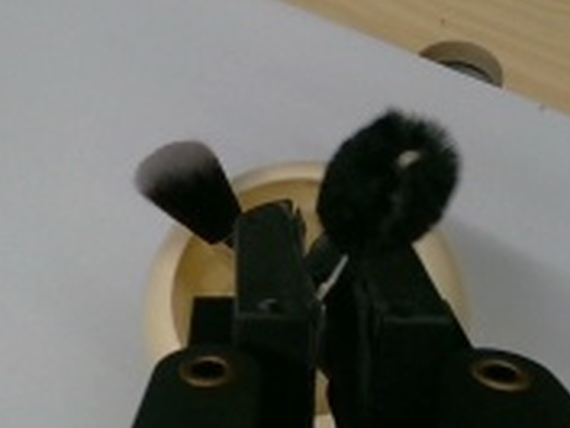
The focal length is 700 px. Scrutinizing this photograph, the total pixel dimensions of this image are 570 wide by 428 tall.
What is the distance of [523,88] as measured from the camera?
1.238 ft

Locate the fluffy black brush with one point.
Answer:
(388, 181)

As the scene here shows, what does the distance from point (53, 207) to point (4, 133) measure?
59 millimetres

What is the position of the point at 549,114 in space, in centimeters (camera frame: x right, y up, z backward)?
(12.6, 4.8, -34.2)

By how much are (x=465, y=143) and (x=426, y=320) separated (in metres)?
0.274

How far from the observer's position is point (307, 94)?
0.359 meters

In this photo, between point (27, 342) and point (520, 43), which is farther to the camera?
point (520, 43)

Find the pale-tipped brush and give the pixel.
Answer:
[185, 188]

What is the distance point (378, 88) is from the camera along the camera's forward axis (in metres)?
0.357

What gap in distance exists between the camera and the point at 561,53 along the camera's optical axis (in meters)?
0.386

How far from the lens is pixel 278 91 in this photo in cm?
36.1

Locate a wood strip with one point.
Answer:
(529, 14)

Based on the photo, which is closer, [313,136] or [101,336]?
[101,336]

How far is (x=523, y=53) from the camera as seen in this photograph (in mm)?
389

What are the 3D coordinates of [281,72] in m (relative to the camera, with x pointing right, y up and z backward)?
(-0.002, 0.074, -0.367)

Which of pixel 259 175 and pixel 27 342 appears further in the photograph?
pixel 27 342

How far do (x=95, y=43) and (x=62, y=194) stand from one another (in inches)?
3.86

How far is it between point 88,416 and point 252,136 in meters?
0.153

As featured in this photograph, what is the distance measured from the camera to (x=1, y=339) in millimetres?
315

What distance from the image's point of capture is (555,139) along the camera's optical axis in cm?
33.5
